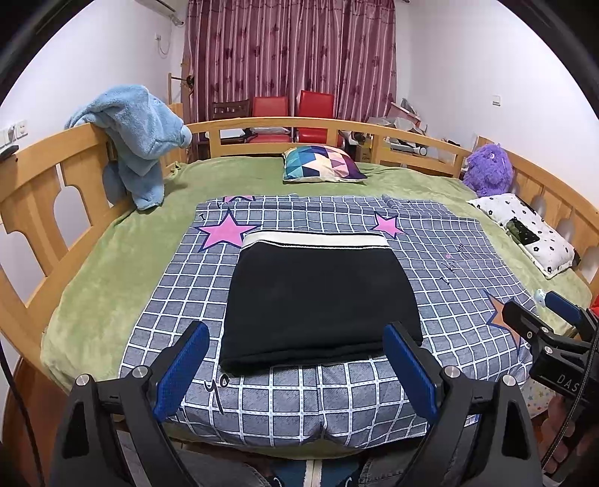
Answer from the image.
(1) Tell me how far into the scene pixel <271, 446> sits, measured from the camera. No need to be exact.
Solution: approx. 10 inches
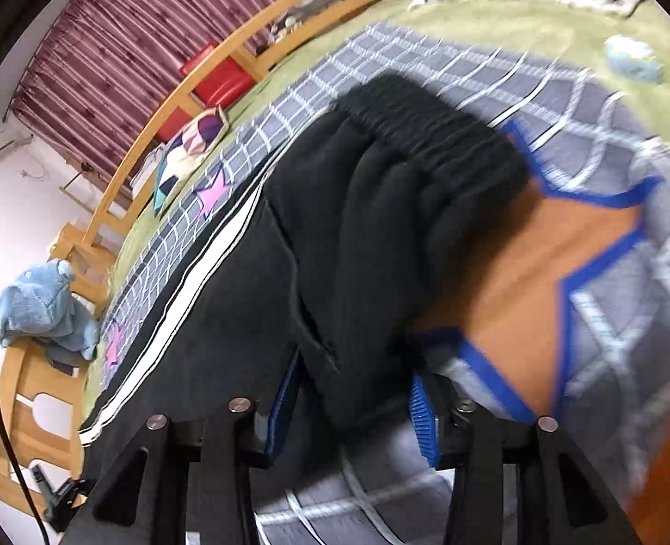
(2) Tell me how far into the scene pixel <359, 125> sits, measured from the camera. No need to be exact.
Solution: approx. 5 inches
